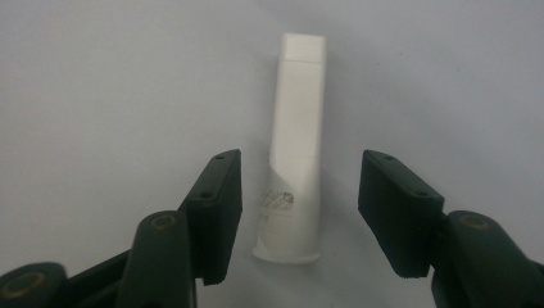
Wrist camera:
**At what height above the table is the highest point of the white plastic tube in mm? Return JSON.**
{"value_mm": 26}

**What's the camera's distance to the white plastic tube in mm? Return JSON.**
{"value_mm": 101}

